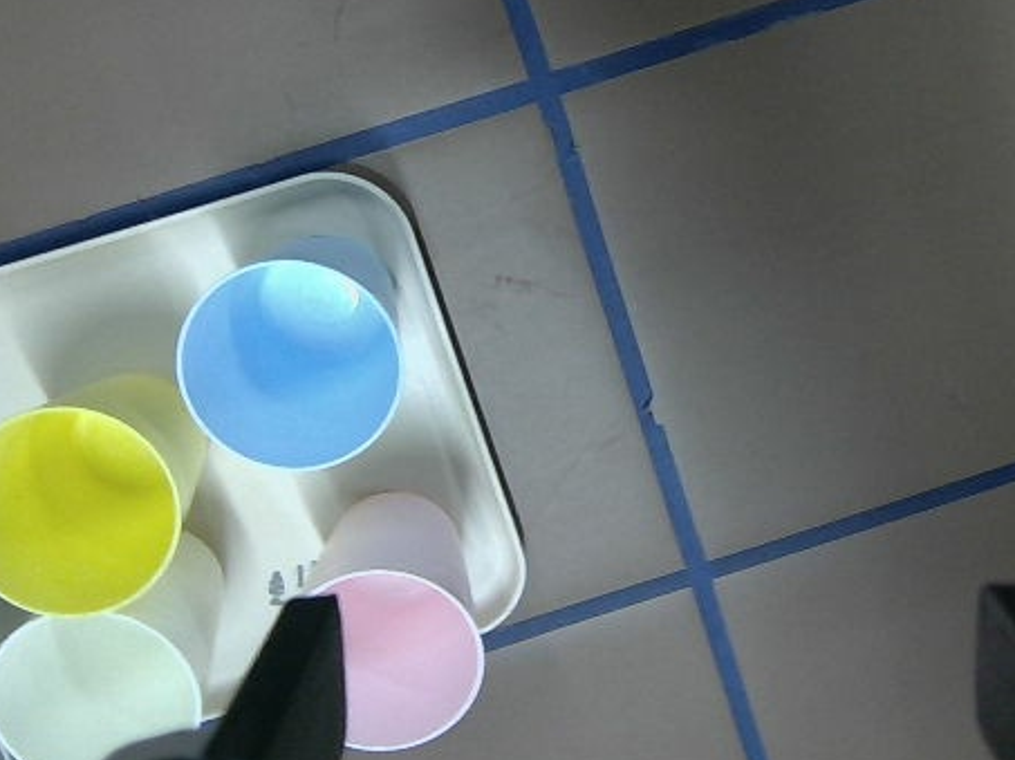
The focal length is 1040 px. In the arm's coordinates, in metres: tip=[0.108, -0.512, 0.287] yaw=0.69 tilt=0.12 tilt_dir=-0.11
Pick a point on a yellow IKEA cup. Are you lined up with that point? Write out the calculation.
Yellow IKEA cup: at (77, 492)
Going straight down, the gripper lands at: (547, 240)
Offset right in the image ≈ -0.193 m
Offset up in the image ≈ -0.091 m
Image right, in the arm's axes = (cos(yaw), sin(yaw)) = (cos(0.69), sin(0.69)) = (0.771, 0.637)
Image up, in the arm's axes = (-sin(yaw), cos(yaw)) = (-0.637, 0.771)
Move = offset right * image right + offset up * image up = -0.193 * (0.771, 0.637) + (-0.091) * (-0.637, 0.771) = (-0.091, -0.193) m
Goal = tip + move = (0.108, -0.512) + (-0.091, -0.193) = (0.017, -0.705) m
Length of the move = sqrt((-0.091)^2 + (-0.193)^2) = 0.213 m
Lined up (within 0.02 m)? 0.213 >= 0.02, so no
